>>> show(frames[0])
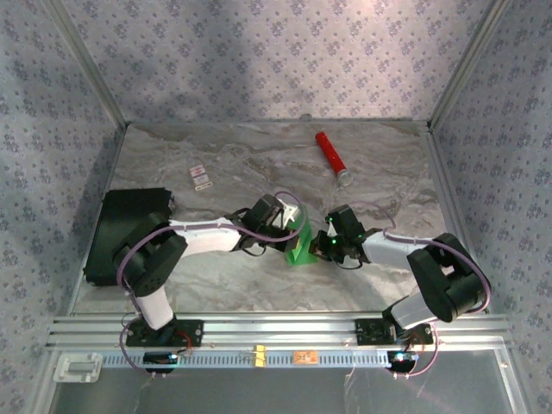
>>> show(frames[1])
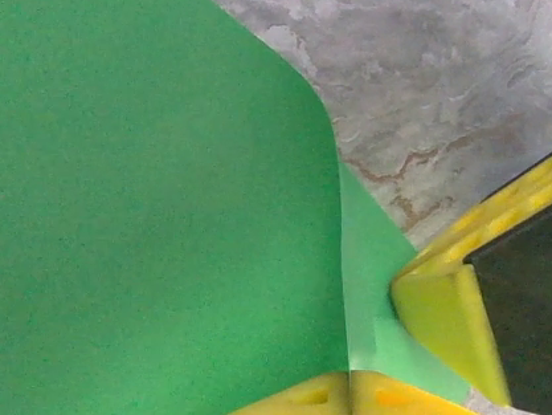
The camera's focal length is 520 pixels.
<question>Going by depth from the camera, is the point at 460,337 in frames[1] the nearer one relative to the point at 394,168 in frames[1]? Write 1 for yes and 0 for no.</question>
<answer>1</answer>
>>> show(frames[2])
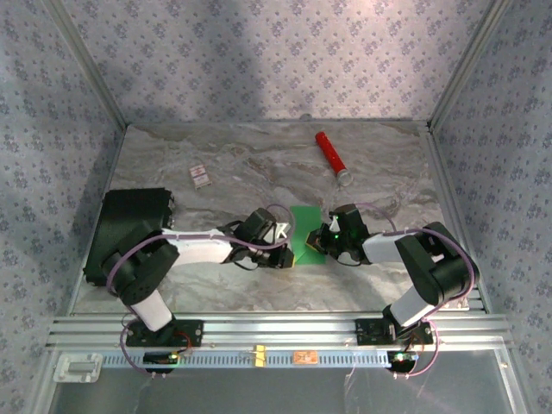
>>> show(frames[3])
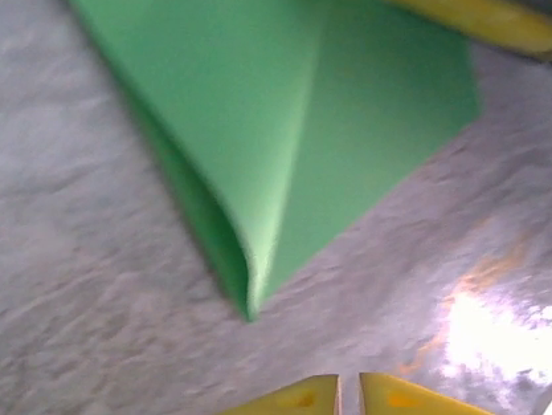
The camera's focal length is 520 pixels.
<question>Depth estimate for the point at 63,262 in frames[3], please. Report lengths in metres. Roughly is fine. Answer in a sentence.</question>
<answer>The scene depth at the point at 63,262 in frames[3] is 0.09 metres.</answer>
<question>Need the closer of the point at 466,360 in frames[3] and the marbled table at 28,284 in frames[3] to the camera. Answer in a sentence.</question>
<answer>Of the point at 466,360 in frames[3] and the marbled table at 28,284 in frames[3], the lower depth value goes to the marbled table at 28,284 in frames[3].</answer>
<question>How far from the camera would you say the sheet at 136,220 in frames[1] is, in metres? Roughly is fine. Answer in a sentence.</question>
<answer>The sheet at 136,220 in frames[1] sits 0.12 metres from the camera.</answer>
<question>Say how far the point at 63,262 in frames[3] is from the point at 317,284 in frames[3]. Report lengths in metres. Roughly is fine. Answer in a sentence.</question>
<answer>The actual distance between the point at 63,262 in frames[3] and the point at 317,284 in frames[3] is close to 0.06 metres.</answer>
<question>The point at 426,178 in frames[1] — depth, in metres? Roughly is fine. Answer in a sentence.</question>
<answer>Looking through the camera, the point at 426,178 in frames[1] is about 0.15 metres away.</answer>
